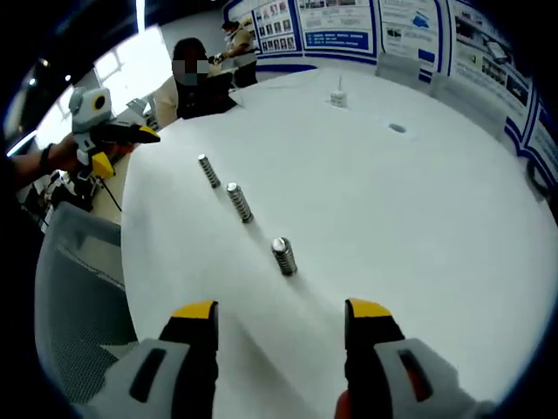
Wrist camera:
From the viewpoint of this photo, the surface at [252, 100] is 520 mm away.
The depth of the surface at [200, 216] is 246 mm.
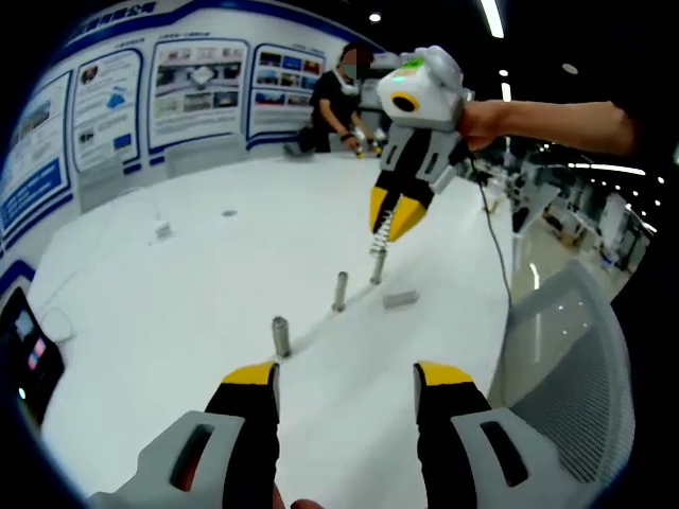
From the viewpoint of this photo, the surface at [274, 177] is 763 mm away.
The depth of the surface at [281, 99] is 1931 mm.
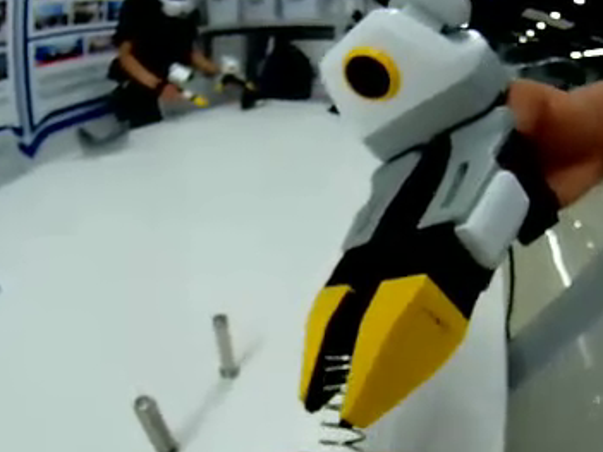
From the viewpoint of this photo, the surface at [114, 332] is 309 mm away.
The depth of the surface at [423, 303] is 98 mm.
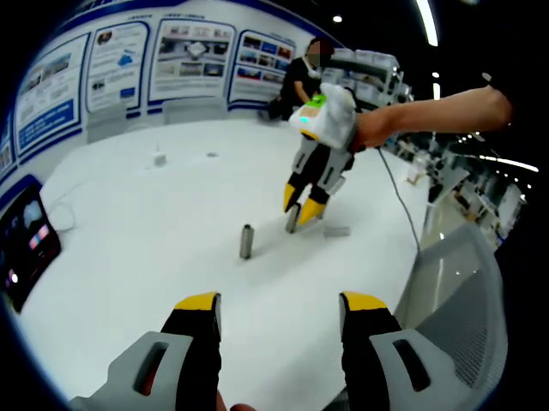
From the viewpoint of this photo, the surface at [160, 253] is 220 mm away.
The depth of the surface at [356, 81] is 1937 mm.
